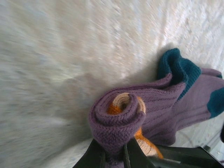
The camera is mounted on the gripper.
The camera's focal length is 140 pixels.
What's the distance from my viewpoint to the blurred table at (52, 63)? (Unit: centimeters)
7 cm
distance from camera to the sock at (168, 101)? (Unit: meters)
0.11 m
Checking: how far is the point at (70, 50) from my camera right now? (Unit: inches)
3 in
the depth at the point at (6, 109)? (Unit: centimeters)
6 cm
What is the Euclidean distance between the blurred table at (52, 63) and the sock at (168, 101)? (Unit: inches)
4 in
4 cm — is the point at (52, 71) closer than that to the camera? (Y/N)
N
